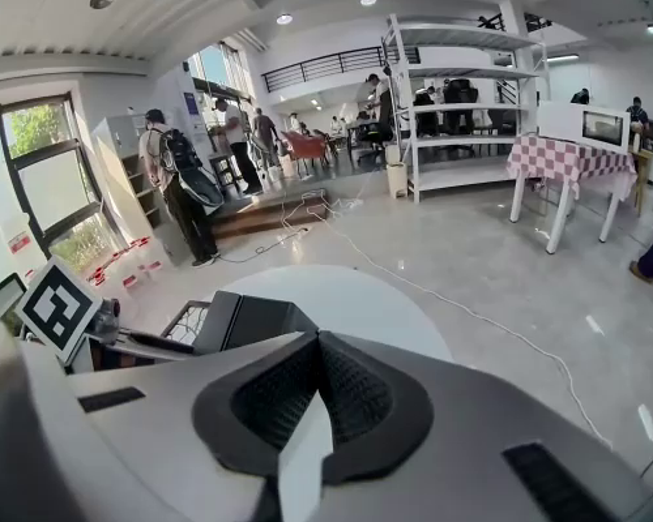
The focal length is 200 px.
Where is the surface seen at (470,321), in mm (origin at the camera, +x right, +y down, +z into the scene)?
(724, 318, 859)

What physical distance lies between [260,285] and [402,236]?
1410mm

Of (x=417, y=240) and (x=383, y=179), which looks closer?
(x=417, y=240)

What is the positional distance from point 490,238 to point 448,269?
0.55m

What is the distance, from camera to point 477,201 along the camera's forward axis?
174.6 cm

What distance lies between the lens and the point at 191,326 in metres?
0.31

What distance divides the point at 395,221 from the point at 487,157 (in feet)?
7.01

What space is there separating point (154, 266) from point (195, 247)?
1.624 ft

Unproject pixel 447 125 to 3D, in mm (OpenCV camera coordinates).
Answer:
(1688, -1815, 2095)

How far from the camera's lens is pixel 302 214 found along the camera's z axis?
215.6 cm

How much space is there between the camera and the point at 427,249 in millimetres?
1361

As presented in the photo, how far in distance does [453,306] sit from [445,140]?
1.69 m

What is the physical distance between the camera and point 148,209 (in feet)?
5.37

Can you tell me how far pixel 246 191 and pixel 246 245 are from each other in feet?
5.50

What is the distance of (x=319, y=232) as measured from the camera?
1884mm

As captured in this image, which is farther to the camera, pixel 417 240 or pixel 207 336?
pixel 417 240

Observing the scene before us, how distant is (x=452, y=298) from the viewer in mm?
999

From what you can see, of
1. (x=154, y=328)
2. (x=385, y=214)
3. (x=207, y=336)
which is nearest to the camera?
(x=207, y=336)

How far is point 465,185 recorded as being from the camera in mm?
2100

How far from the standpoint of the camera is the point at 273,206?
2353 millimetres

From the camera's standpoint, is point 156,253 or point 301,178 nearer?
point 156,253

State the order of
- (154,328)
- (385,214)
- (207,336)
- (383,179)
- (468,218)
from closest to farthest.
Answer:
(207,336) → (154,328) → (468,218) → (385,214) → (383,179)

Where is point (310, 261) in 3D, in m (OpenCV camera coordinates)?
(-0.129, 0.006, 1.554)
